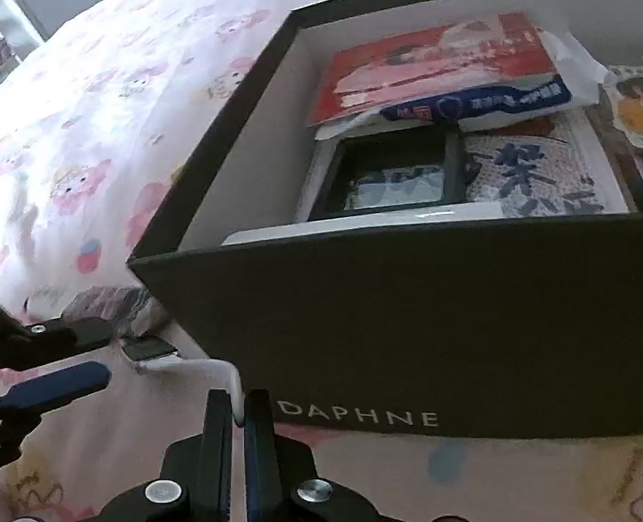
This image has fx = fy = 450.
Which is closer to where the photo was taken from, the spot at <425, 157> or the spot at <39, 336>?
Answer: The spot at <39, 336>.
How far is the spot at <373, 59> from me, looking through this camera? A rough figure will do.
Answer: 26 centimeters.
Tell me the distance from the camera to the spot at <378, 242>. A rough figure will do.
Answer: 10 centimeters.
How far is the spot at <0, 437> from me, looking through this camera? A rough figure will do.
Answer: 17 centimeters.
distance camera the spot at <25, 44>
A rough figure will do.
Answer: 217 centimeters.
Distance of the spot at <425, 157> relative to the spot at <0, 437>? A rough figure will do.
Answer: 26 centimeters.
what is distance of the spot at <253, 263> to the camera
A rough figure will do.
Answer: 12 centimeters.
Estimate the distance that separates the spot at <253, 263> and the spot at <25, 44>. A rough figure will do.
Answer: 305 centimeters.
